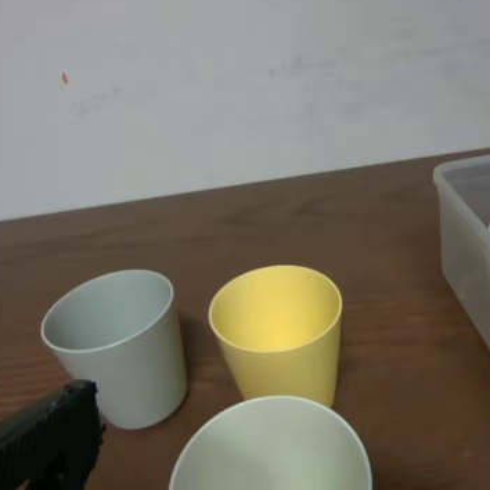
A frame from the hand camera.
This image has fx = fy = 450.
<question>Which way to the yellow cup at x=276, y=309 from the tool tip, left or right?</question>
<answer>left</answer>
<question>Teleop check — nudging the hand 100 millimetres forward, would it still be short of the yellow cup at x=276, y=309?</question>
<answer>yes</answer>
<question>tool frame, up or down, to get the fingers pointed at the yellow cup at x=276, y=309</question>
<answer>down</answer>
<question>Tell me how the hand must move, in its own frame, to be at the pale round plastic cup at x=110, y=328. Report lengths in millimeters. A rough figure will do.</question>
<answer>133 millimetres to the left / 116 millimetres down / 178 millimetres forward</answer>
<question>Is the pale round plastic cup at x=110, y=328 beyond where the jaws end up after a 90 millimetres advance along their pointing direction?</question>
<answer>yes</answer>
